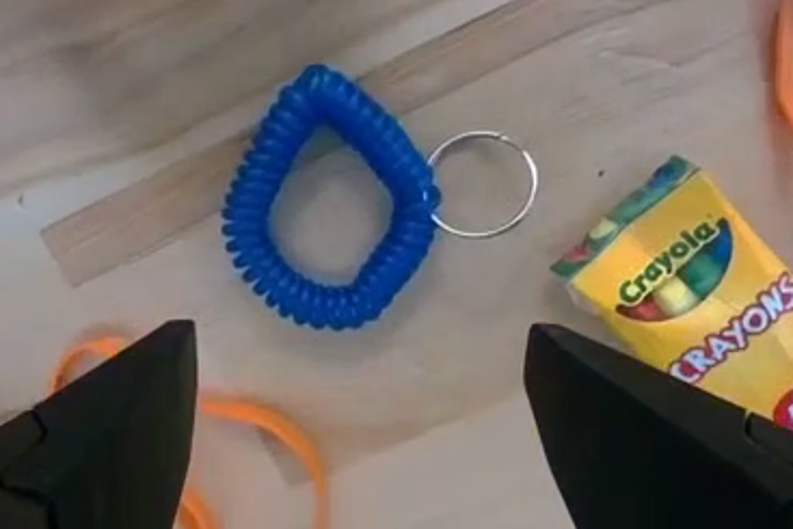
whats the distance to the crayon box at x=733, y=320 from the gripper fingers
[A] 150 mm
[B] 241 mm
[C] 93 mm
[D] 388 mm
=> [C]
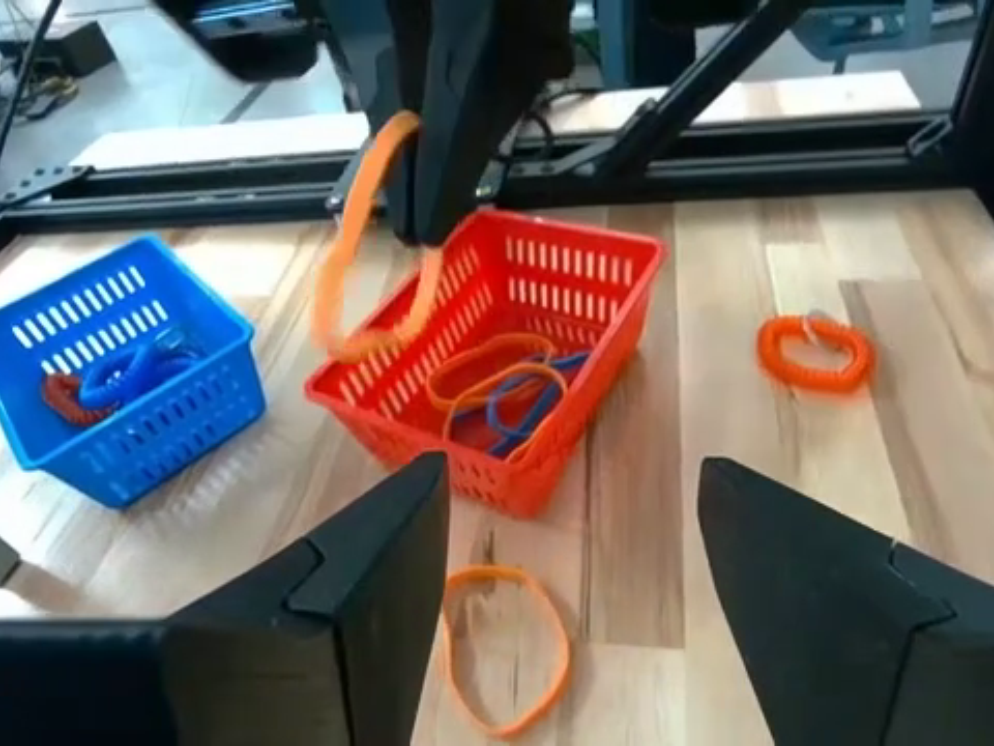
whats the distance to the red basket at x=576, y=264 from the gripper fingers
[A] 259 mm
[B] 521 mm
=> [A]
